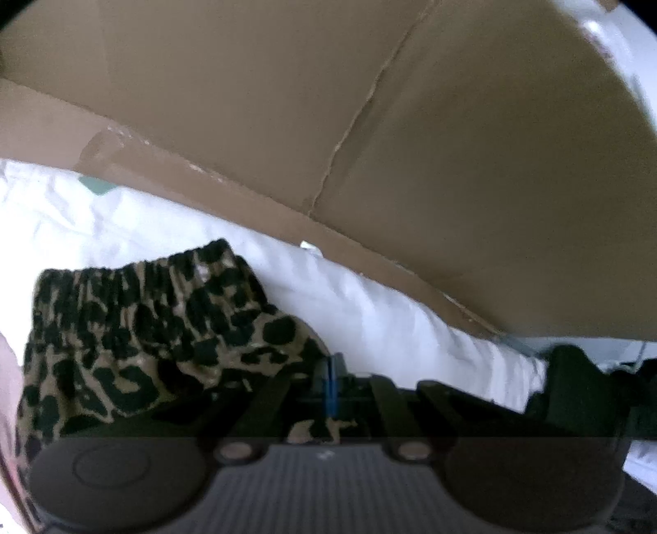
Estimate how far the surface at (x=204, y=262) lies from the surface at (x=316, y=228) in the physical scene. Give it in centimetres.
10.2

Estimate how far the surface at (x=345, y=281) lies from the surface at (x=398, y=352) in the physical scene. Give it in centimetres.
6.4

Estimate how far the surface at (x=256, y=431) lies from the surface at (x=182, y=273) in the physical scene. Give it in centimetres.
10.9

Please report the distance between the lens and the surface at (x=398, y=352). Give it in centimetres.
21.1

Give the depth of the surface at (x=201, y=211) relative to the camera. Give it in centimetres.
21.6

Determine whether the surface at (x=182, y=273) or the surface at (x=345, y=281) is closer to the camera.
surface at (x=182, y=273)

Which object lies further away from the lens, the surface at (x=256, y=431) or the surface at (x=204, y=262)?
surface at (x=204, y=262)

